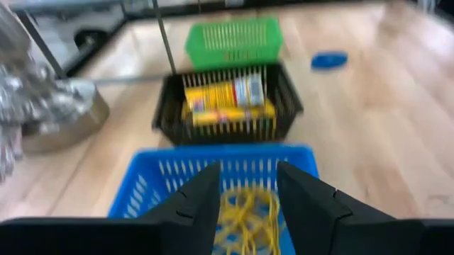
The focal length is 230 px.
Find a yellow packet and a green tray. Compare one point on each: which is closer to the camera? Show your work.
Yellow packet: pixel (238, 93), depth: about 26.6 cm
Green tray: pixel (211, 52), depth: about 34.7 cm
Comparison: 26.6 < 34.7
Closer: yellow packet
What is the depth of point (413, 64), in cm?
35.6
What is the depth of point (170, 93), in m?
0.295
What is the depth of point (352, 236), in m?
0.052
